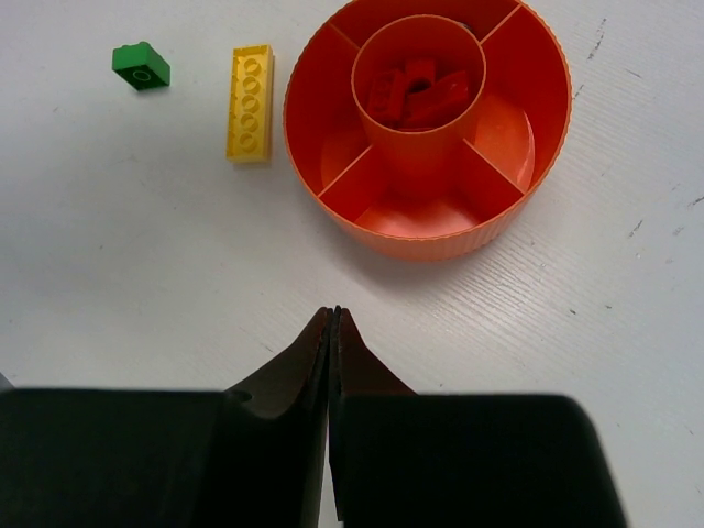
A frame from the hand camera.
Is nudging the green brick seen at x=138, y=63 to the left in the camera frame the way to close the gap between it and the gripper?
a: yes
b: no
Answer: b
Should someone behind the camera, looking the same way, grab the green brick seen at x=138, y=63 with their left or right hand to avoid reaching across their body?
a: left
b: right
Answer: a
